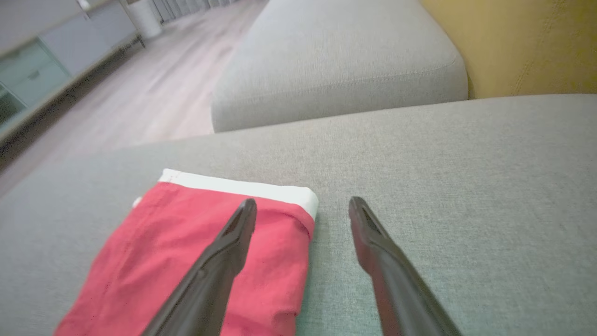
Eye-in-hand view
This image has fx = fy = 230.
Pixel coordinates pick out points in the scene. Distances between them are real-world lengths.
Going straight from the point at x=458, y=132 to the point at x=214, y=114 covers 49.0 cm.
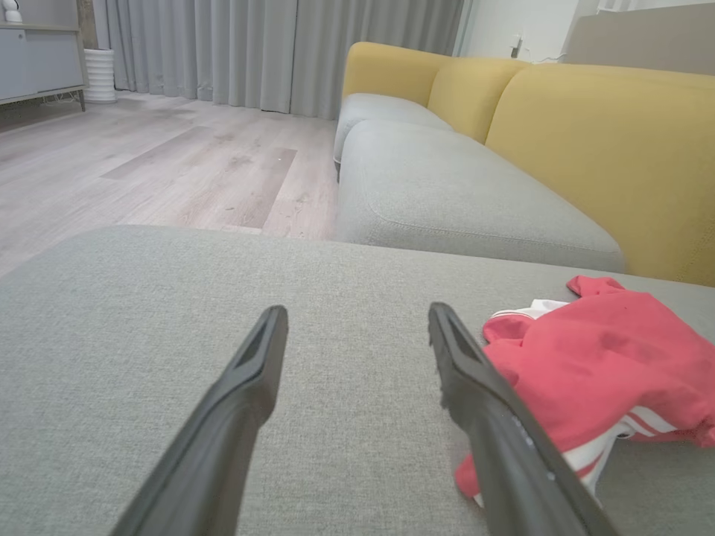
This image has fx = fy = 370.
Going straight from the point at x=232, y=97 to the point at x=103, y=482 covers 390.2 cm.
